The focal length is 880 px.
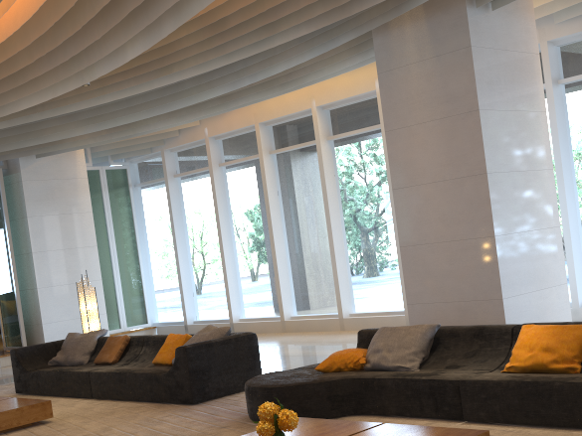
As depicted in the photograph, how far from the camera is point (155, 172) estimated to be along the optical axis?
686 inches

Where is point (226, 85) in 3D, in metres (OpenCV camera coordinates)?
(-0.83, -1.71, 11.68)

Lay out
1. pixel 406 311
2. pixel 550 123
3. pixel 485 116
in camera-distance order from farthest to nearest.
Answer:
1. pixel 406 311
2. pixel 550 123
3. pixel 485 116

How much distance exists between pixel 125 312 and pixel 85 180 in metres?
2.68

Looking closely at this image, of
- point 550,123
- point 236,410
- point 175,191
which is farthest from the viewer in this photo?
point 175,191

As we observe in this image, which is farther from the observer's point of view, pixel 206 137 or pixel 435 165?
pixel 206 137

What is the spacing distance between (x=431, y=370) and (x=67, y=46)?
17.7 feet

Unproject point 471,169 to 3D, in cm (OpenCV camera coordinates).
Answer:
(179, -49, 869)

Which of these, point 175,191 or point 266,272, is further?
point 175,191

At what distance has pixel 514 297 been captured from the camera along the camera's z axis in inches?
341

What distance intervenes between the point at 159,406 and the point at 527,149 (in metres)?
4.56

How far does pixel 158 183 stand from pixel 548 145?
961 centimetres

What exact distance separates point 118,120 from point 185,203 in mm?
3681

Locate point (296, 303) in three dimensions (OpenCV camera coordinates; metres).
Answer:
(0.10, 1.43, 14.71)

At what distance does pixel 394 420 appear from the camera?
255 inches

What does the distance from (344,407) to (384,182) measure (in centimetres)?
663

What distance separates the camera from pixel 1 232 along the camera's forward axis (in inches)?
630

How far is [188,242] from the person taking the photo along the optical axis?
1682 cm

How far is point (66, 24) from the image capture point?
910cm

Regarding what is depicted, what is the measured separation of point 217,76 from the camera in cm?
1150

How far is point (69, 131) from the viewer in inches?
549

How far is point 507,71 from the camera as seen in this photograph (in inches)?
354

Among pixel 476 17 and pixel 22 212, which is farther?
pixel 22 212
